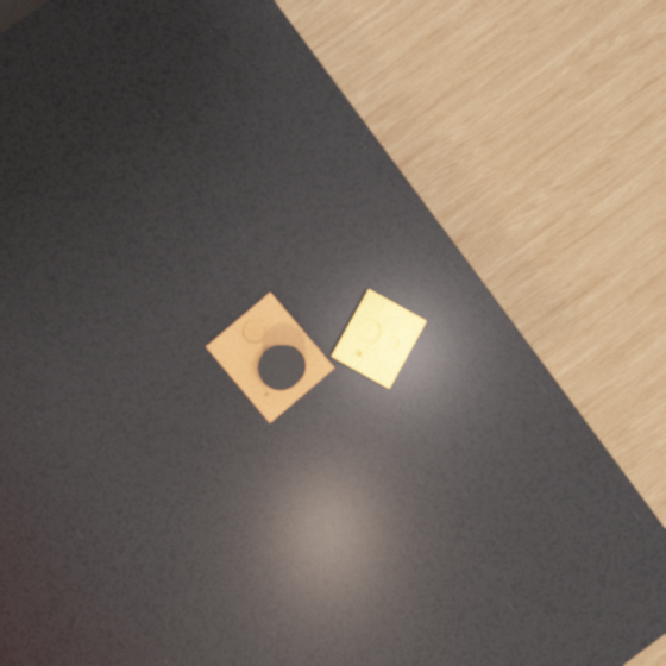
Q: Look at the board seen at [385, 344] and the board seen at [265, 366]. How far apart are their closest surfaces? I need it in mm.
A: 6
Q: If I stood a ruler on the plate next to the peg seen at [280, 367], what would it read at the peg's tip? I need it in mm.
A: 32
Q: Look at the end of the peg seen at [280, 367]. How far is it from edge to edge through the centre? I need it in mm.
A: 46
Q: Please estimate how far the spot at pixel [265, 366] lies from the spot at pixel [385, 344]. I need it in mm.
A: 128
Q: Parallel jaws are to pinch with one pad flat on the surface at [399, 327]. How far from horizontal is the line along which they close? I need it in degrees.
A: 90
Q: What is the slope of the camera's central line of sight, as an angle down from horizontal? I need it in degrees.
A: 88
